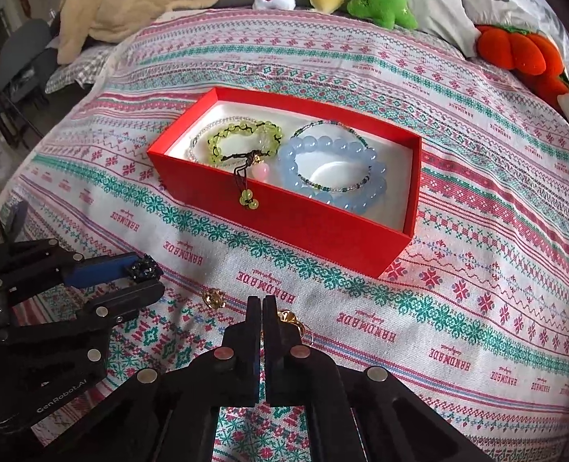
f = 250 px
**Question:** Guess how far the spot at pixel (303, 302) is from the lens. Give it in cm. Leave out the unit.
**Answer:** 15

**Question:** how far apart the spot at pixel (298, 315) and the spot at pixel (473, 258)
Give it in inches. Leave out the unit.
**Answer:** 6

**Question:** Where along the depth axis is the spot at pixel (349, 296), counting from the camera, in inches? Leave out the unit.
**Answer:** 6

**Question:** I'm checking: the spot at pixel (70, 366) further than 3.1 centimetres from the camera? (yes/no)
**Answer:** yes

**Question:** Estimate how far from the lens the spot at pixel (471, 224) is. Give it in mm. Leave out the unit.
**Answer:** 173

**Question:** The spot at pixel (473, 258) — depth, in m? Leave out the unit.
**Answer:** 0.16

